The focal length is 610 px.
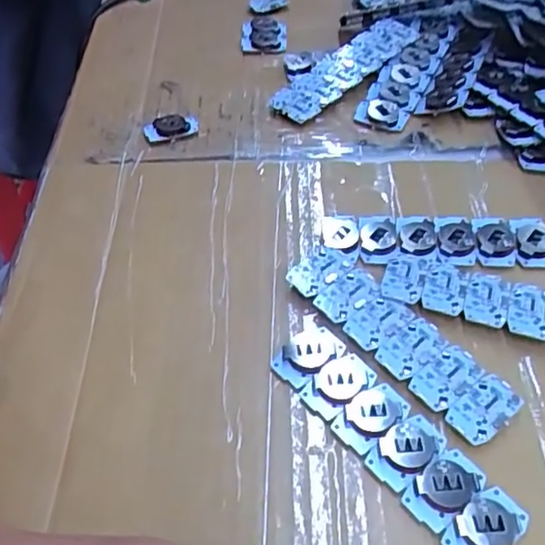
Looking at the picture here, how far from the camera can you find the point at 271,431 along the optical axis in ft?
0.783

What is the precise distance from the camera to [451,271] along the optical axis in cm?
27.9

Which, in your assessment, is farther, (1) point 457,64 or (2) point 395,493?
(1) point 457,64

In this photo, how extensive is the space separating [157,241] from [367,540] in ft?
0.541

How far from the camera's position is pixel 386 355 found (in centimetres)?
25.0

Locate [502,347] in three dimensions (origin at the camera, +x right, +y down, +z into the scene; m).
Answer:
(0.097, 0.032, 0.258)

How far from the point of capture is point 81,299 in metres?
0.286

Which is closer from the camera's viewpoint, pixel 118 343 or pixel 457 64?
pixel 118 343

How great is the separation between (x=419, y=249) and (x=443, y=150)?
8.1 centimetres

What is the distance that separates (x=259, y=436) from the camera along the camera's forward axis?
0.777 feet

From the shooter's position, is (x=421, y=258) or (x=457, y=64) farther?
(x=457, y=64)

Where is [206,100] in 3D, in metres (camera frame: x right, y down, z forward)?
(-0.040, -0.104, 0.372)

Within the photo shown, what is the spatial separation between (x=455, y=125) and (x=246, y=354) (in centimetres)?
18.7

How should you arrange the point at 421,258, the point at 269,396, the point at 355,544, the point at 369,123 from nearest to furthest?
the point at 355,544, the point at 269,396, the point at 421,258, the point at 369,123

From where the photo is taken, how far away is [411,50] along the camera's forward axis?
38.1 centimetres

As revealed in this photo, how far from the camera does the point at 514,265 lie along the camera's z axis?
28.3 centimetres

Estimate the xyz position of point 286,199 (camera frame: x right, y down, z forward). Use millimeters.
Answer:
(7, -38, 318)

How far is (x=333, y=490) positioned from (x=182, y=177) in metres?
0.183

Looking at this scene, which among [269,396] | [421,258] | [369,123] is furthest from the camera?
[369,123]

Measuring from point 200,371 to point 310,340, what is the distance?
0.156ft

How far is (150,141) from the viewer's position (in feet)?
1.155

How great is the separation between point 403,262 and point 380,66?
0.157 metres

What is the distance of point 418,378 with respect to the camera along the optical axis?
0.794ft
